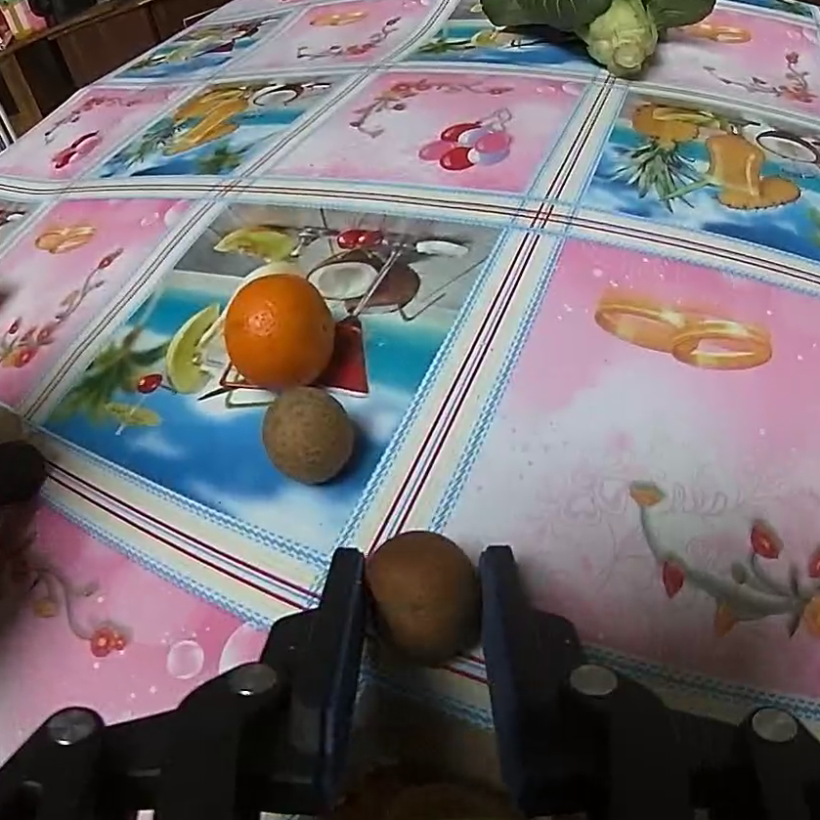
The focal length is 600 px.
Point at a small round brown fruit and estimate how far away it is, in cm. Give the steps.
Location: (421, 582)
Endpoints: (377, 611), (477, 582)
Apparent span = √((477 − 377)² + (611 − 582)²) = 104 px
Actual span ≈ 1.9 cm
Depth = focal length × actual span ÷ apparent span = 600 × 1.9 ÷ 104 = 11.0 cm
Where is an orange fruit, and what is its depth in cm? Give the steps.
Location: (275, 321)
Endpoints: (223, 331), (333, 331)
Apparent span = 333 − 223 = 110 px
Actual span ≈ 3.0 cm
Depth = focal length × actual span ÷ apparent span = 600 × 3.0 ÷ 110 = 16.4 cm
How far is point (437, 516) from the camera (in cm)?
14.0
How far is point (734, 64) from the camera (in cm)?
28.5
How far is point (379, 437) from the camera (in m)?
0.16
